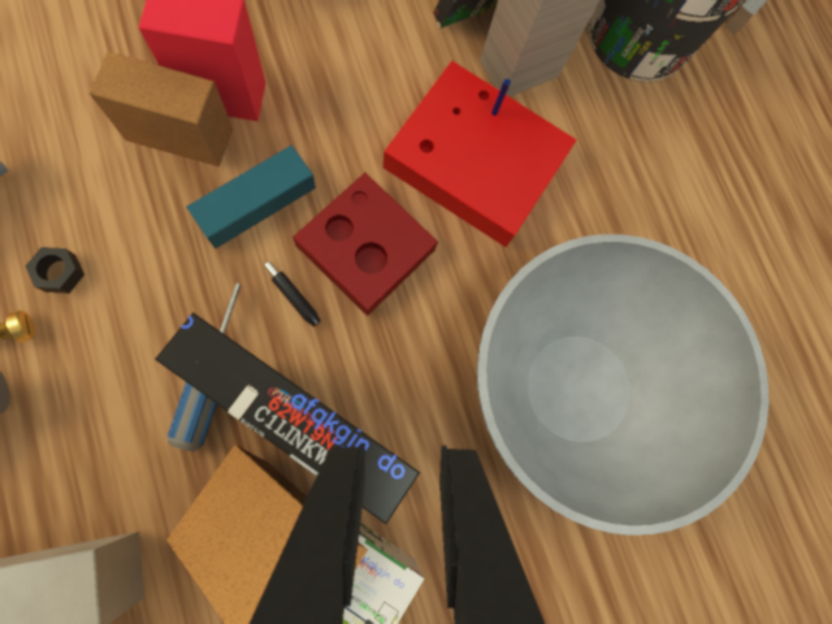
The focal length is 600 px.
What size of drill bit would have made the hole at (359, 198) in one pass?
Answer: 10 mm.
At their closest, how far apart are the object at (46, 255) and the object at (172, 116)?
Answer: 84 mm.
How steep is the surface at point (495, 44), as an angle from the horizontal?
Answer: 90 deg.
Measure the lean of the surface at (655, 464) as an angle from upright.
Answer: 36 deg.
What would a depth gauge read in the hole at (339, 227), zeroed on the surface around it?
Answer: 9 mm.
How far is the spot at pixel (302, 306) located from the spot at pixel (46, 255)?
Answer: 159 mm.
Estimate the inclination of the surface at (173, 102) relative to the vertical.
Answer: 90 deg.
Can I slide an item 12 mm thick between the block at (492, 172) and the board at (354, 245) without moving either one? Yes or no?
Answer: Yes.
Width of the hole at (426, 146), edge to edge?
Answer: 10 mm.
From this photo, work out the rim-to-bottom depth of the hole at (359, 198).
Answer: 3 mm.
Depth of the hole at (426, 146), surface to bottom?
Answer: 10 mm.
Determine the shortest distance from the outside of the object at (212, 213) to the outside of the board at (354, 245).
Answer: 20 mm.
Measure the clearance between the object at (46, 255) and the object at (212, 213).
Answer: 76 mm.
